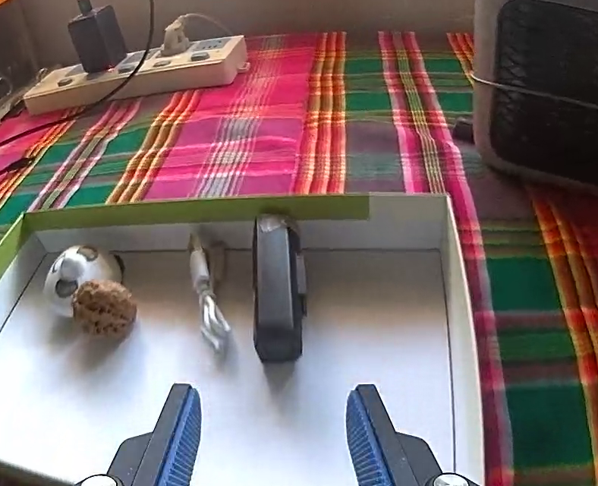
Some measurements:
camera range gap the point at (9, 210) over the point at (493, 295) ... 11 cm
lens-to-point at (263, 20) distance ... 53 cm
closer one (the point at (475, 415), the point at (125, 36)) ... the point at (475, 415)
the point at (471, 22) range from camera ... 48 cm
the point at (373, 59) ↔ the point at (9, 210) distance ... 35 cm
the point at (373, 59) camera range ... 43 cm
spatial distance the point at (263, 20) to the point at (125, 36) ... 20 cm
